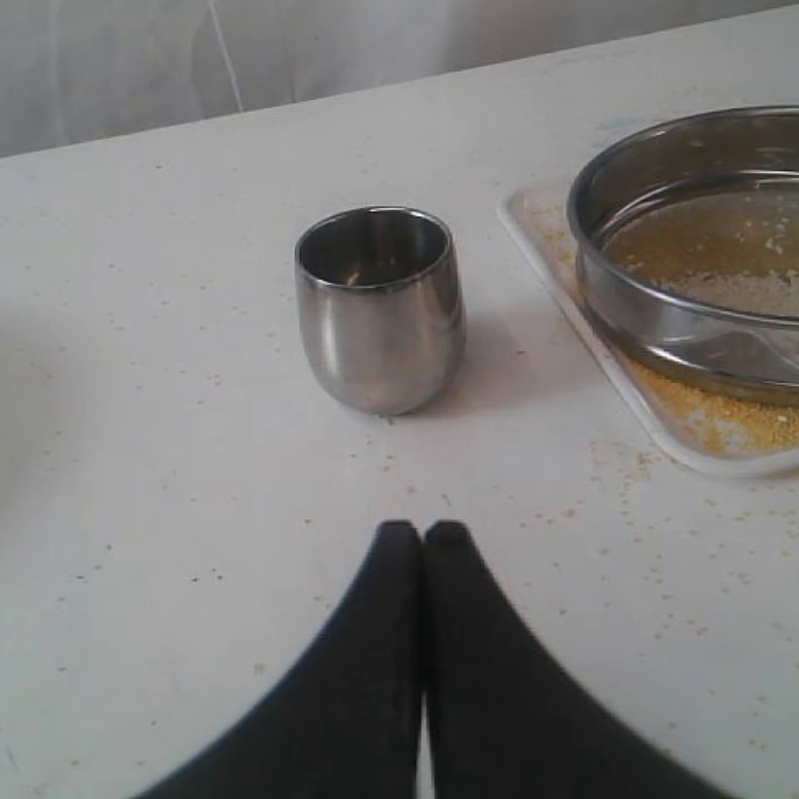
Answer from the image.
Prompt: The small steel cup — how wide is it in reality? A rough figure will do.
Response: 7 centimeters

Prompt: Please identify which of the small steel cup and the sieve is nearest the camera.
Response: the small steel cup

